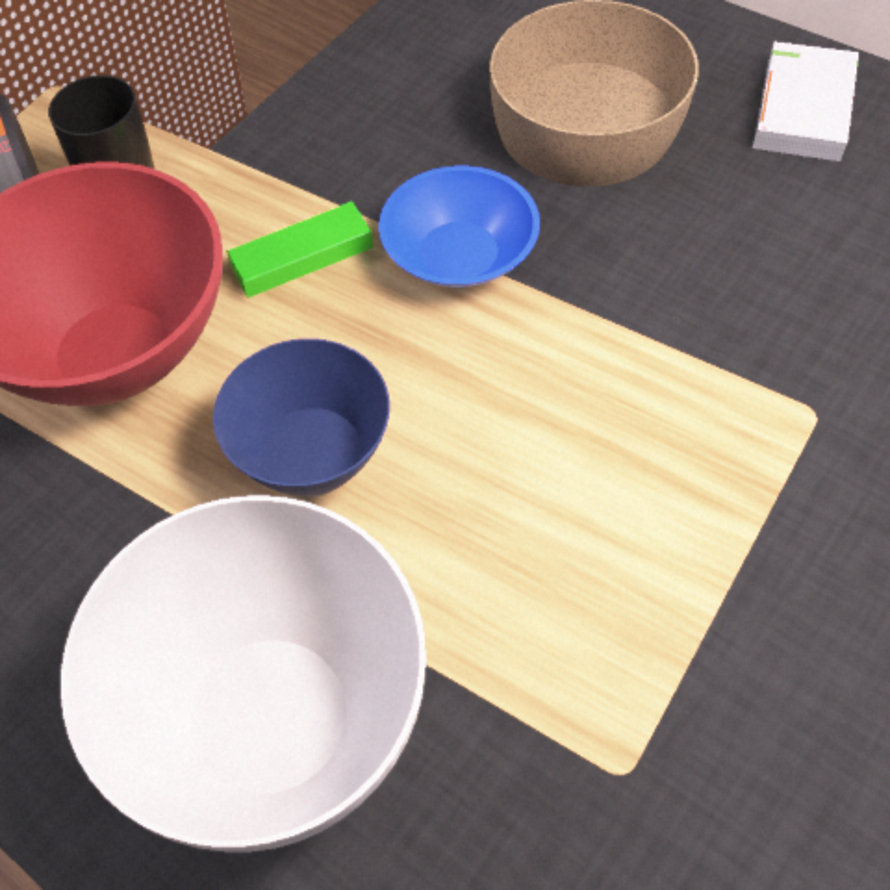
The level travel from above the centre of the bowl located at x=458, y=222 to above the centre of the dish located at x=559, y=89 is 0.130 m.
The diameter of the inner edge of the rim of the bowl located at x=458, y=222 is 0.080 m.
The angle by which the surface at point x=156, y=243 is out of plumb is 32°.
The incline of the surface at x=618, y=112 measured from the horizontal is 0°.
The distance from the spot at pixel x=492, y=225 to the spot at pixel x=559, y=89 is 0.124 m.
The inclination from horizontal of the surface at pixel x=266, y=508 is 83°.
